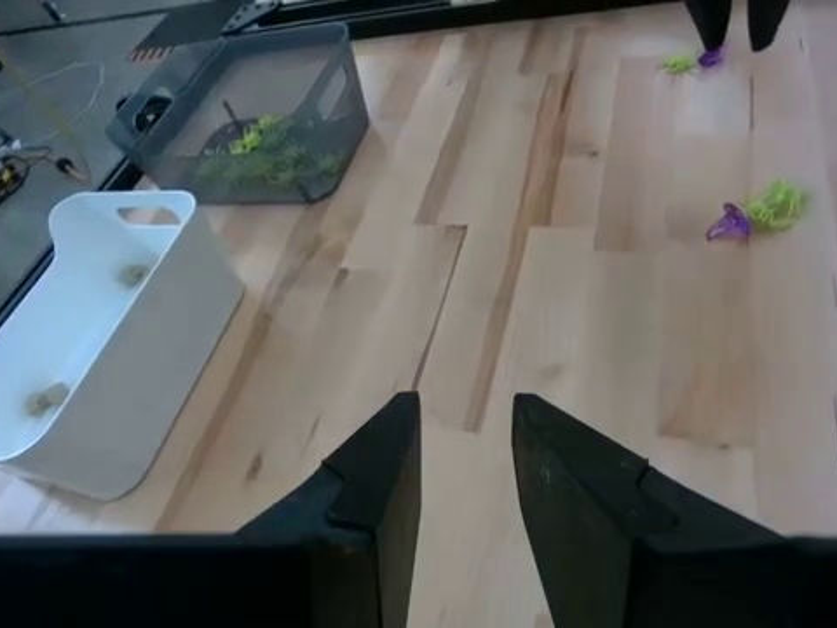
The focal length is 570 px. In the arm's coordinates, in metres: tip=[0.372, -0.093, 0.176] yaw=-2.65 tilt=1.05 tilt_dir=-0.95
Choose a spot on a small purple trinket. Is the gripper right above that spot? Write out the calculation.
Small purple trinket: pixel (731, 227)
Spot straight below the gripper: (532, 622)
Error right in the picture ≈ 0.147 m
Error up in the picture ≈ 0.205 m
Picture right, in the arm's axes = (cos(yaw), sin(yaw)) = (cos(-2.65), sin(-2.65)) = (-0.882, -0.472)
Picture up, in the arm's axes = (-sin(yaw), cos(yaw)) = (0.472, -0.882)
Move = error right × picture right + error up × picture up = 0.147 × (-0.882, -0.472) + 0.205 × (0.472, -0.882) = (-0.033, -0.250) m
New position = tip + move = (0.372, -0.093) + (-0.033, -0.250) = (0.339, -0.343) m
Length of the move = √((-0.033)² + (-0.250)²) = 0.252 m
Lined up (within 0.02 m)? 0.252 ≥ 0.02, so no
